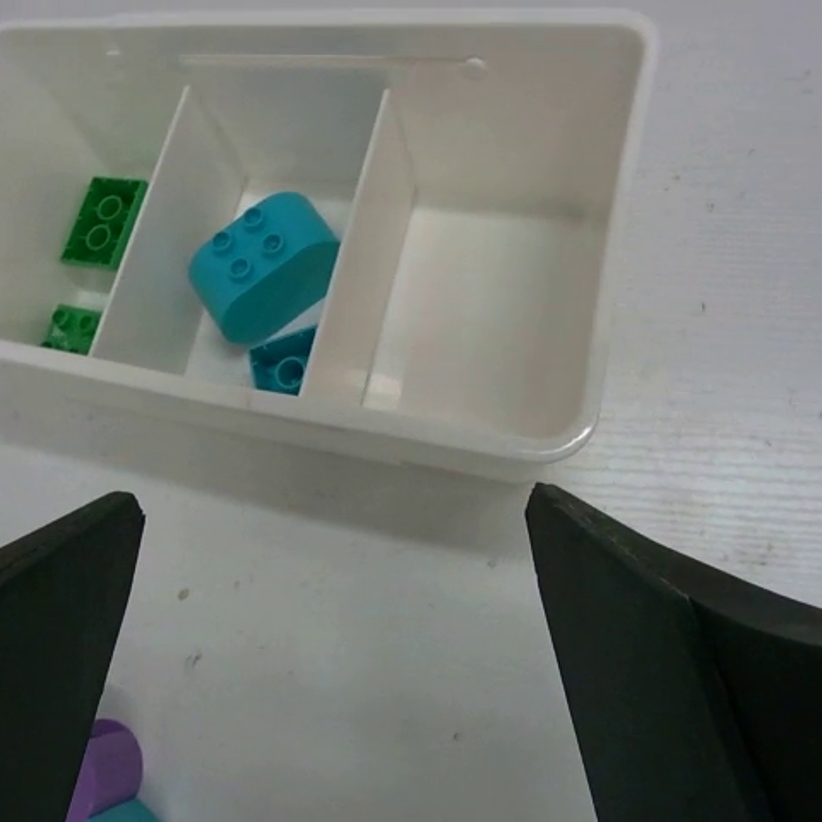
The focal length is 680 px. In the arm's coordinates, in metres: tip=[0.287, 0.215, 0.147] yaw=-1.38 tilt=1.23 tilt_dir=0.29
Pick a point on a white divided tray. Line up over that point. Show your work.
White divided tray: pixel (461, 144)
Going straight down, the gripper lands at: (429, 570)
Offset right in the picture ≈ 0.028 m
Offset up in the picture ≈ 0.157 m
Picture right, in the arm's axes = (cos(yaw), sin(yaw)) = (cos(-1.38), sin(-1.38)) = (0.190, -0.982)
Picture up, in the arm's axes = (-sin(yaw), cos(yaw)) = (0.982, 0.190)
Move = offset right * picture right + offset up * picture up = 0.028 * (0.190, -0.982) + 0.157 * (0.982, 0.190) = (0.159, 0.002) m
Target = tip + move = (0.287, 0.215) + (0.159, 0.002) = (0.446, 0.217) m
Distance to move = sqrt(0.159^2 + 0.002^2) = 0.159 m
Lined up before moving (within 0.02 m)? 0.159 >= 0.02, so no
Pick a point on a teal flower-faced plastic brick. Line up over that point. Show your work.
Teal flower-faced plastic brick: pixel (262, 269)
Going straight down, the gripper lands at: (429, 570)
Offset right in the picture ≈ -0.052 m
Offset up in the picture ≈ 0.112 m
Picture right, in the arm's axes = (cos(yaw), sin(yaw)) = (cos(-1.38), sin(-1.38)) = (0.190, -0.982)
Picture up, in the arm's axes = (-sin(yaw), cos(yaw)) = (0.982, 0.190)
Move = offset right * picture right + offset up * picture up = -0.052 * (0.190, -0.982) + 0.112 * (0.982, 0.190) = (0.100, 0.072) m
Target = tip + move = (0.287, 0.215) + (0.100, 0.072) = (0.387, 0.287) m
Distance to move = sqrt(0.100^2 + 0.072^2) = 0.123 m
Lined up before moving (within 0.02 m)? 0.123 >= 0.02, so no
